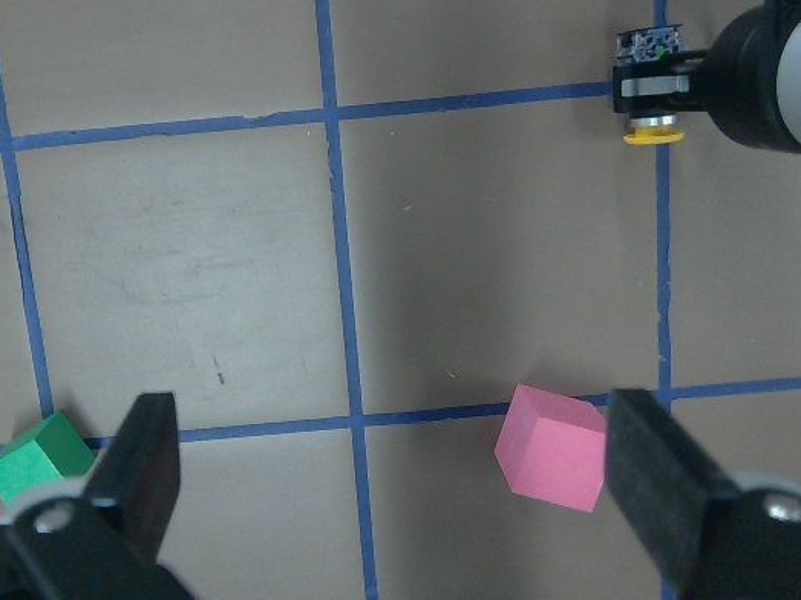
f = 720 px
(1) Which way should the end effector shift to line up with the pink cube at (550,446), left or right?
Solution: right
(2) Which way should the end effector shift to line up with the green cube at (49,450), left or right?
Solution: left
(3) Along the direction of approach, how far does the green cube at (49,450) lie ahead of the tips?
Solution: approximately 32.2 cm
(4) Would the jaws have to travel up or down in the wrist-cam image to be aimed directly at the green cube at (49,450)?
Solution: down
